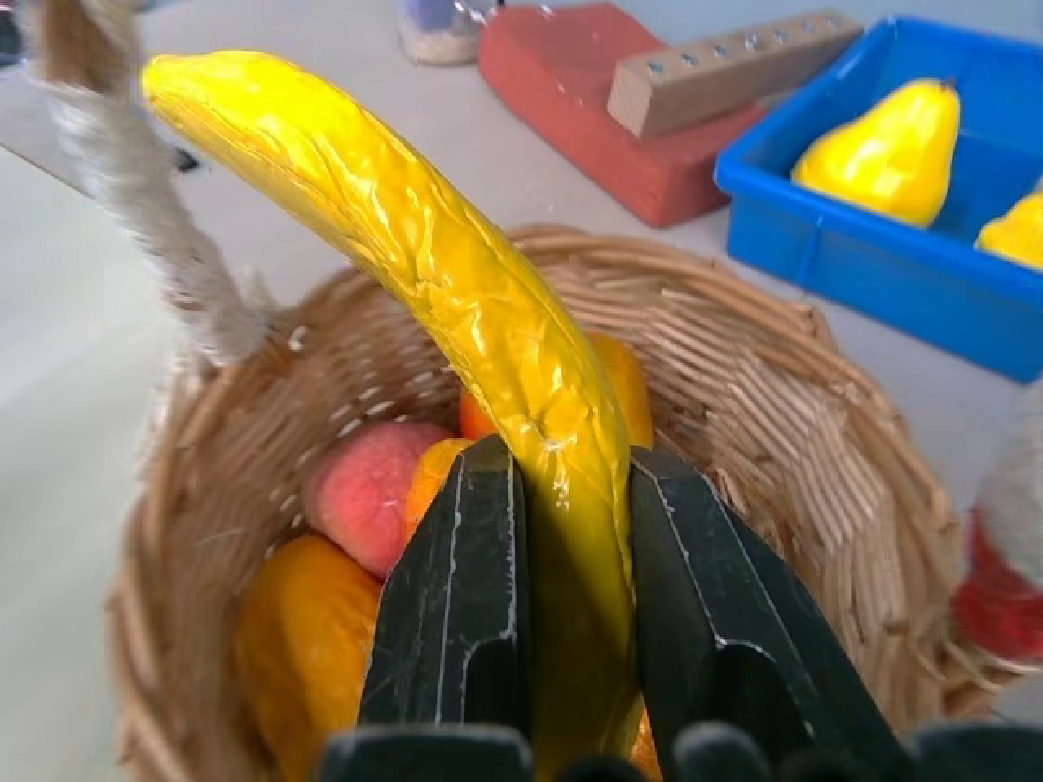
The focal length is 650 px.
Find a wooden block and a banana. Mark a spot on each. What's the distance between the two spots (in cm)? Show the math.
Wooden block: pixel (734, 67), depth ≈ 39.2 cm
Banana: pixel (475, 311), depth ≈ 8.8 cm
Difference in the image plane ≈ 23.6 cm
Depth difference = 39.2 − 8.8 = 30.4 cm
Total distance = √(difference in the image plane² + depth difference²) = √(23.6² + 30.4²) = 38.5 cm
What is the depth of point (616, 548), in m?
0.081
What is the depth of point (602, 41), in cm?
46.4
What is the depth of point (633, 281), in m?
0.218
